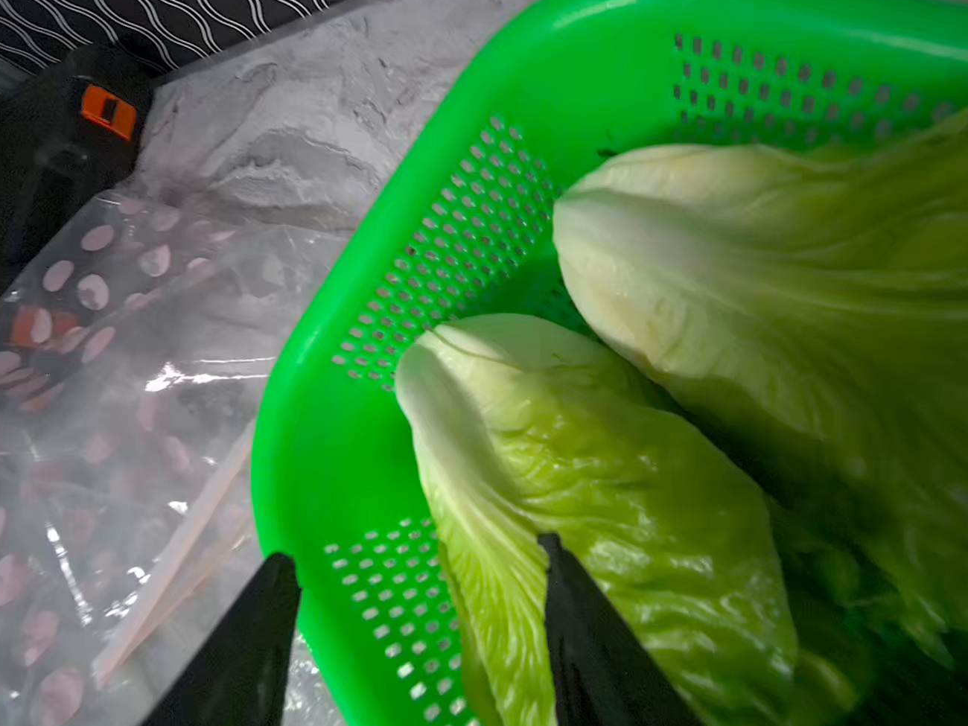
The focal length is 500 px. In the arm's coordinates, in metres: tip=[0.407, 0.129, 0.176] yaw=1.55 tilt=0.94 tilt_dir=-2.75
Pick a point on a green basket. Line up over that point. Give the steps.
Green basket: at (409, 233)
Where the gripper would land: (542, 554)
Offset right in the picture ~ -0.049 m
Offset up in the picture ~ 0.117 m
Picture right, in the arm's axes = (cos(yaw), sin(yaw)) = (cos(1.55), sin(1.55)) = (0.021, 1.000)
Picture up, in the arm's axes = (-sin(yaw), cos(yaw)) = (-1.000, 0.021)
Move = offset right * picture right + offset up * picture up = -0.049 * (0.021, 1.000) + 0.117 * (-1.000, 0.021) = (-0.118, -0.047) m
Goal = tip + move = (0.407, 0.129) + (-0.118, -0.047) = (0.289, 0.082) m
Length of the move = sqrt((-0.118)**2 + (-0.047)**2) = 0.127 m
Lined up before the move (within 0.02 m)? 0.127 >= 0.02, so no
